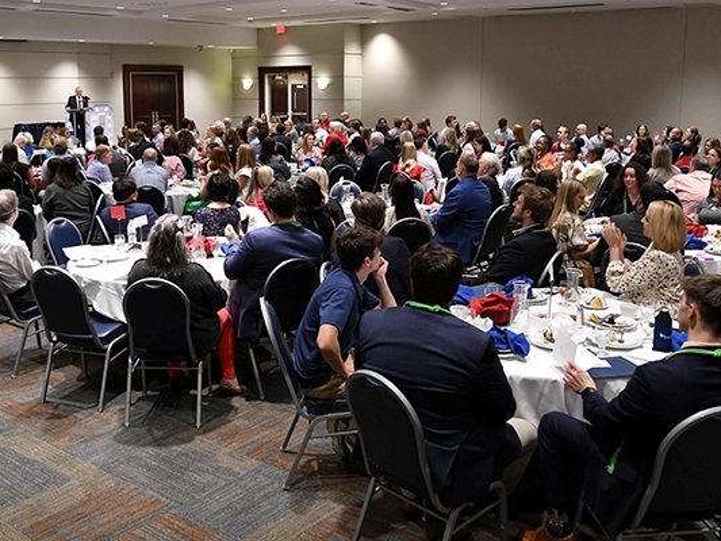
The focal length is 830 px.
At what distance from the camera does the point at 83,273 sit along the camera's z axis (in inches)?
202

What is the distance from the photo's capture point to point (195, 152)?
12.5 meters

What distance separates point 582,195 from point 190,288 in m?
2.83

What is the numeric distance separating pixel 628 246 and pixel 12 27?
45.4 ft

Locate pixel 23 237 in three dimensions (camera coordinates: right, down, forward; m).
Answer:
(-2.88, -0.28, 6.93)

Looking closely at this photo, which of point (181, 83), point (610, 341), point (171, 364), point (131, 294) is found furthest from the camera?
point (181, 83)

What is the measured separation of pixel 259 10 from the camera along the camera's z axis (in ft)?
51.8

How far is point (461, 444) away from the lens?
2.94m

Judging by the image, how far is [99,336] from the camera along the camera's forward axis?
4.77 meters

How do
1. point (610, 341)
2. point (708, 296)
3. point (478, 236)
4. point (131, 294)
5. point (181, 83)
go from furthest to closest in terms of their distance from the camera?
point (181, 83), point (478, 236), point (131, 294), point (610, 341), point (708, 296)

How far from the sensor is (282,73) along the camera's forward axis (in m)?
20.9

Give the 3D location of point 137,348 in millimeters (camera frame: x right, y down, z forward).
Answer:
(-1233, 430, 4516)

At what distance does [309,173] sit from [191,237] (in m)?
1.47

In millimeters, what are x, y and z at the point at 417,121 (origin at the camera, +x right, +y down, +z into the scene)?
(1320, -3502, 19552)

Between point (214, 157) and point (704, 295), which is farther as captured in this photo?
point (214, 157)

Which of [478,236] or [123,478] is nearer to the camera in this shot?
[123,478]

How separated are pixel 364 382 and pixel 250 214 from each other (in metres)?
3.56

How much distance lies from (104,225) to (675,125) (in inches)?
499

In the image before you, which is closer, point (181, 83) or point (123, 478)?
point (123, 478)

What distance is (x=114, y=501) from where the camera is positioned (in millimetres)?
3861

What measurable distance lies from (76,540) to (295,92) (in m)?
18.3

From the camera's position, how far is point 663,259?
170 inches

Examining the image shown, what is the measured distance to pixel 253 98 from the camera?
21481 mm
